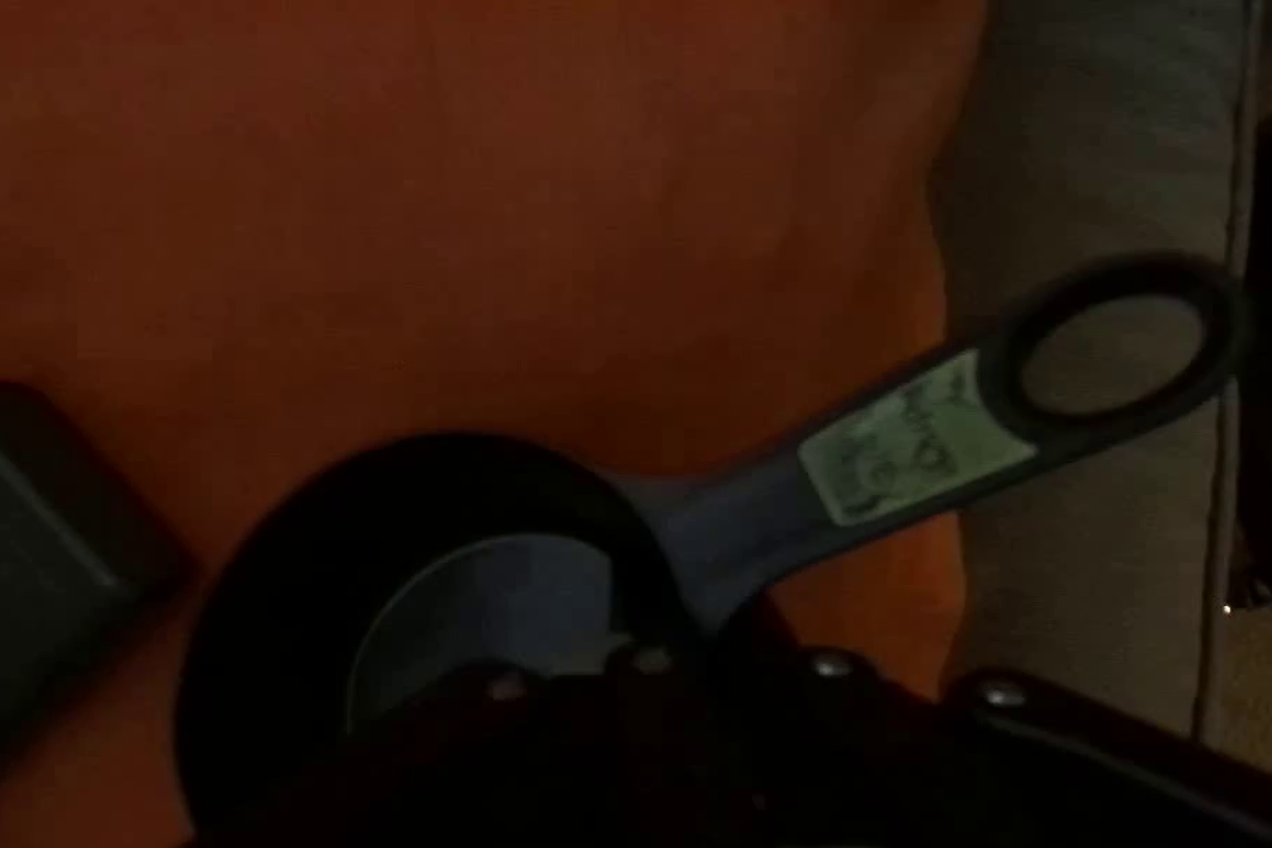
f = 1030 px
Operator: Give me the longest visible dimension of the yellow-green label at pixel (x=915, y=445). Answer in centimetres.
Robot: 2.5 centimetres
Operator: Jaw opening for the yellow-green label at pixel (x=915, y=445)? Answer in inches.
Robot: 0.6 inches
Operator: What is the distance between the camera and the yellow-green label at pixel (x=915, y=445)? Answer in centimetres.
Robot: 14.4 centimetres
